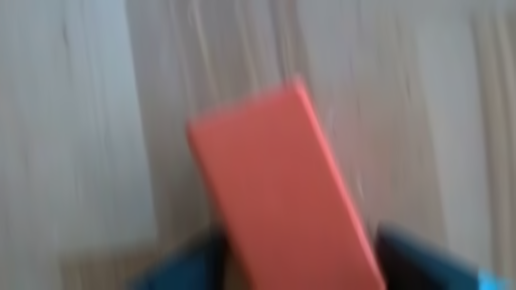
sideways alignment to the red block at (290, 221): 0.006 m left.
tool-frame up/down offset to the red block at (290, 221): 0.019 m up.
